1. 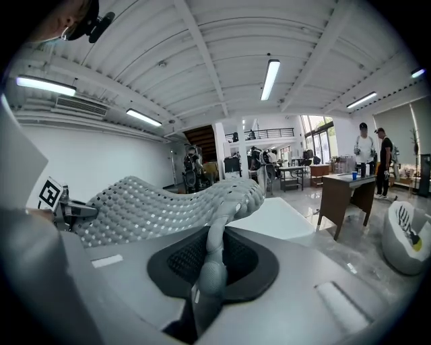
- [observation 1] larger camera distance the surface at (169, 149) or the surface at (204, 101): surface at (169, 149)
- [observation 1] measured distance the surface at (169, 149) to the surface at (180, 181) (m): 1.68
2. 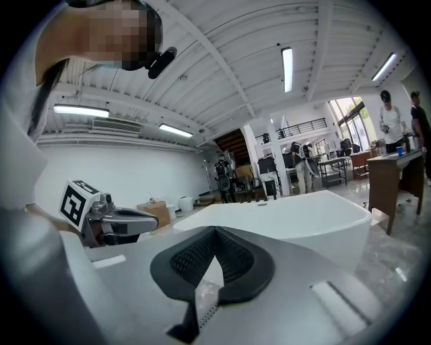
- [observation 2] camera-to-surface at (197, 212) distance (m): 1.17
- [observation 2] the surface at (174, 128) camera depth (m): 2.41
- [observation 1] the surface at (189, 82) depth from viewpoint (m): 1.62
